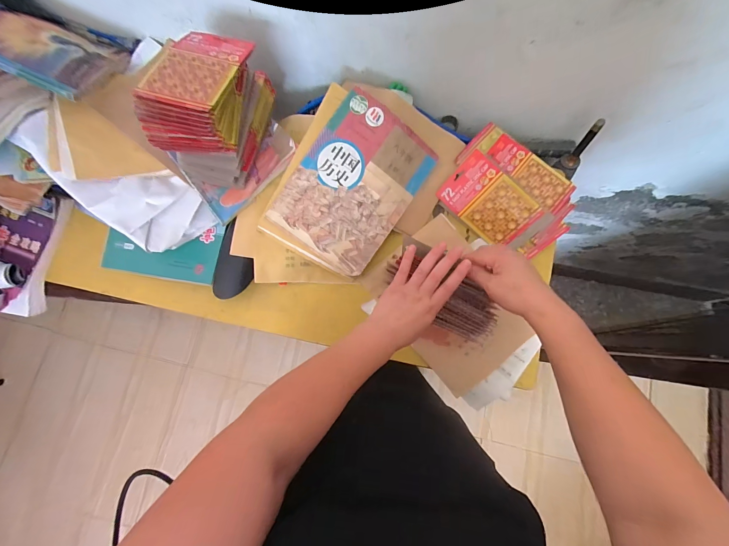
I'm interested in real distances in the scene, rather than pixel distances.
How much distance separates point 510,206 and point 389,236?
20.6 centimetres

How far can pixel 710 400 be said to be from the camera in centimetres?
118.5

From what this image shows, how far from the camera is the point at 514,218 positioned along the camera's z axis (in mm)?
524

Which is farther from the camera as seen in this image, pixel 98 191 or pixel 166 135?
pixel 98 191

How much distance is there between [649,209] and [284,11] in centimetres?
89.3

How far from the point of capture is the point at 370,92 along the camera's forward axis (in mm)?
504

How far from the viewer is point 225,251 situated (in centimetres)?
54.3

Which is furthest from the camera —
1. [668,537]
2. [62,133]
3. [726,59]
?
[62,133]

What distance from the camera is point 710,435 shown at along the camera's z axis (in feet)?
3.814

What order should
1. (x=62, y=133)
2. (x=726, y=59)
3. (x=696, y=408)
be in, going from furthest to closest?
(x=696, y=408) > (x=62, y=133) > (x=726, y=59)

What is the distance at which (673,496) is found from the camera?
24.3cm

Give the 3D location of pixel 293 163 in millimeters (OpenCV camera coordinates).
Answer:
(-116, -179, 511)

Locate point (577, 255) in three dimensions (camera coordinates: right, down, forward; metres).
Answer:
(0.791, -0.066, 1.165)

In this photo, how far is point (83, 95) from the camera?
50.5cm

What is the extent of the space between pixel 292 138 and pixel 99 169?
0.333 m

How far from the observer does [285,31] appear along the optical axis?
498 mm

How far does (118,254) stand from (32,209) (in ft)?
0.570

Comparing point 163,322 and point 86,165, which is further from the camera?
point 163,322

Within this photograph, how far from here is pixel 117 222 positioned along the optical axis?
20.83 inches

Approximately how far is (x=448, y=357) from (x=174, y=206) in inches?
21.15

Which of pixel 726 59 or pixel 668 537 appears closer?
pixel 668 537

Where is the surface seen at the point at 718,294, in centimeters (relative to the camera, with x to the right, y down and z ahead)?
(133.6, 7.9, 118.1)

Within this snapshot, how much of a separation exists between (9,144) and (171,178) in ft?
0.804
